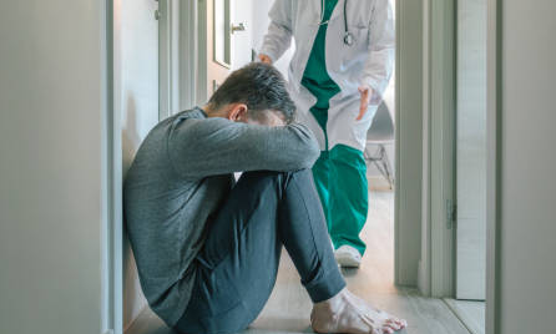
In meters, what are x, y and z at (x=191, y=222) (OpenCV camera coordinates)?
(-0.21, 0.13, 1.30)

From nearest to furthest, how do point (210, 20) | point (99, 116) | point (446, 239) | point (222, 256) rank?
point (99, 116) < point (222, 256) < point (446, 239) < point (210, 20)

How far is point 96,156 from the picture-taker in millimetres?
1072

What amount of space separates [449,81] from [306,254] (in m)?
0.76

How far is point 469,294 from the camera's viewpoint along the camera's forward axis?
5.65ft

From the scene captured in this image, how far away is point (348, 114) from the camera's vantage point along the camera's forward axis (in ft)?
7.15

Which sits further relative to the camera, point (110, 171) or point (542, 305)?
point (110, 171)

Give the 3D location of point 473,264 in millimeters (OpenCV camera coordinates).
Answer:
(604, 303, 1711)

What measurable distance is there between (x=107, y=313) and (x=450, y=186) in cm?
108

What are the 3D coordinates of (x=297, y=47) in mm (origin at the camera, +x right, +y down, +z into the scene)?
(79, -488, 2221)

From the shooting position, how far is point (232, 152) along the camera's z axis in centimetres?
122

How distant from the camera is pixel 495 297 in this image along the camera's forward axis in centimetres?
111

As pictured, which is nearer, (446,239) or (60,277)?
(60,277)

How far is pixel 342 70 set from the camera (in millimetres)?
2166

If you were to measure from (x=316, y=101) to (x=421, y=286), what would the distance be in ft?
2.76

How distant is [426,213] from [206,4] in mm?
1120

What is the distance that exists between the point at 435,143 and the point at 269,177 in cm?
67

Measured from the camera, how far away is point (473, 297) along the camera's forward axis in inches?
67.7

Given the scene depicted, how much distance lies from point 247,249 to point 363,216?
987 mm

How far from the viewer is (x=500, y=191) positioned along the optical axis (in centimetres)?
108

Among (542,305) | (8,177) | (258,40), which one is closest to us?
(8,177)

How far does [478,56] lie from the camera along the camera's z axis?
1675mm

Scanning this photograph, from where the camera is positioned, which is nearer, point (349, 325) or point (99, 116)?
point (99, 116)
